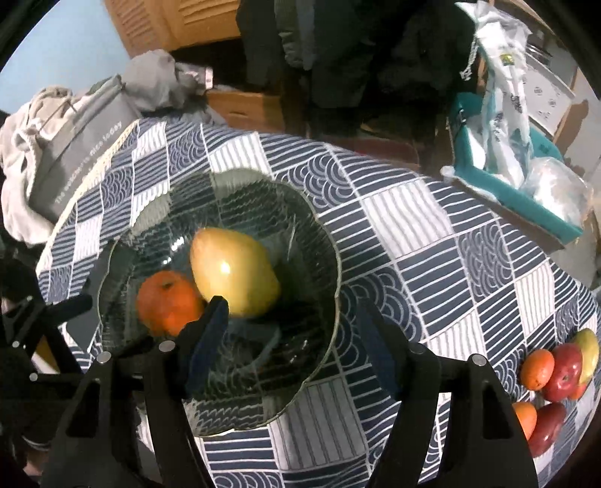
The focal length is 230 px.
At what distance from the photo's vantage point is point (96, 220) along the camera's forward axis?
29.2 cm

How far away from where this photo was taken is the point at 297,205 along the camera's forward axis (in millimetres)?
199

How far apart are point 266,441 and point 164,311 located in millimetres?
143

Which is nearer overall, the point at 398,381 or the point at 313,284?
the point at 398,381

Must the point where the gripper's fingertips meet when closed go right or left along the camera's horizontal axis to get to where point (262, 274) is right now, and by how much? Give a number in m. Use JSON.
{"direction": "left", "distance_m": 0.023}

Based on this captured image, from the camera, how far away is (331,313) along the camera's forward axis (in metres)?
0.182

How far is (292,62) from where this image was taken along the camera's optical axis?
37.3 cm

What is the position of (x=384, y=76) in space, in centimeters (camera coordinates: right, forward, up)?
(19.3, 36.0, 34.4)

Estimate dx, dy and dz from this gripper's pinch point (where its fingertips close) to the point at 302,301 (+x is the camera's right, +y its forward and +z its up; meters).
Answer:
(0.009, 0.069, -0.015)

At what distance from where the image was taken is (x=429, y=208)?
19.9 cm

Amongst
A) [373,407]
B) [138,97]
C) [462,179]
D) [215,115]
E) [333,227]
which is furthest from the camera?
[215,115]

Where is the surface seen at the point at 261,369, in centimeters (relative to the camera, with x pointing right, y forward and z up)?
(-2.5, 17.9, -10.9)

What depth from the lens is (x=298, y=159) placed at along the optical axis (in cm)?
25.7

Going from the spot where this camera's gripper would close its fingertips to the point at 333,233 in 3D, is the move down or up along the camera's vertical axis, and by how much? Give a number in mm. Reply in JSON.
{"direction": "up", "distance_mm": 46}

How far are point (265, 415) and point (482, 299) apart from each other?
22.8 centimetres

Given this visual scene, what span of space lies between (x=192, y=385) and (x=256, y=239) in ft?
0.588

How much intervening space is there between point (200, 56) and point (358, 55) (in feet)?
2.194

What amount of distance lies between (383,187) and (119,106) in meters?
0.541

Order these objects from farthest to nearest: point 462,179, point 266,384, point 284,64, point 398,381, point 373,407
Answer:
point 284,64 > point 462,179 > point 266,384 > point 373,407 > point 398,381

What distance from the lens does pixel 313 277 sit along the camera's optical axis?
20.3cm

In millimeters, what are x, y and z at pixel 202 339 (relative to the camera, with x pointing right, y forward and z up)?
(-34, 80, -38)

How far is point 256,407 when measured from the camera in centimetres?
16.1

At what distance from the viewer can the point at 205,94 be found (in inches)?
26.68

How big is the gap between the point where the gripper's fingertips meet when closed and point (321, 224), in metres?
0.073

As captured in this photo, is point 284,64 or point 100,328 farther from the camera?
point 284,64

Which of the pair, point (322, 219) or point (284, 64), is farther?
point (284, 64)

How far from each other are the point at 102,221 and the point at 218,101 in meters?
0.620
